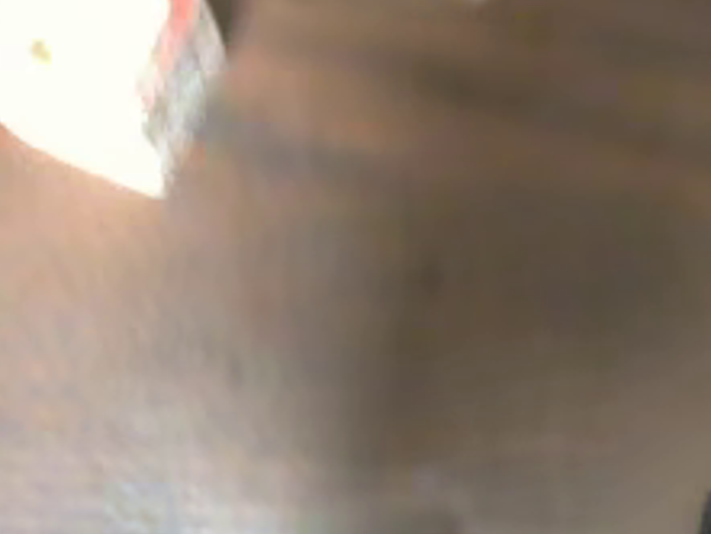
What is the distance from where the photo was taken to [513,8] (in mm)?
192

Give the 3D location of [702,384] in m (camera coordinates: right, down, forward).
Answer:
(0.060, 0.020, 0.178)

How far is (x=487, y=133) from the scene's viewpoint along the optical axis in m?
0.188

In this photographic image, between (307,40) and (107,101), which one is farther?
(307,40)

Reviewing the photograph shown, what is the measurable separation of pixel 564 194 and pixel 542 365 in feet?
0.101

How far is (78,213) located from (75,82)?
0.034 m

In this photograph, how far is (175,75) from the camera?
17.0cm

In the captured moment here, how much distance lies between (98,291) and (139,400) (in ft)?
0.068

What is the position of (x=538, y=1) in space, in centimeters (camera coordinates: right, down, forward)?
(3.4, -4.9, 19.2)

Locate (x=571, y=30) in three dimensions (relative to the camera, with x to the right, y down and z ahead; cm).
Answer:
(4.0, -4.3, 19.1)

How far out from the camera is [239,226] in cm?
18.7

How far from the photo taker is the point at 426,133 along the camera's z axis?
0.188 meters

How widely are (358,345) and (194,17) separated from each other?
0.200 feet

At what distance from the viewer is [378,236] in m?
0.185

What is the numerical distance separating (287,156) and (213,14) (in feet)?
0.099

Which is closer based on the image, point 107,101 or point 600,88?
point 107,101

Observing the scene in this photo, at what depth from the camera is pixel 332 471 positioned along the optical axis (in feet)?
0.585

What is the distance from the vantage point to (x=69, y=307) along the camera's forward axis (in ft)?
0.608

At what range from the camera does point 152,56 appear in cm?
16.1
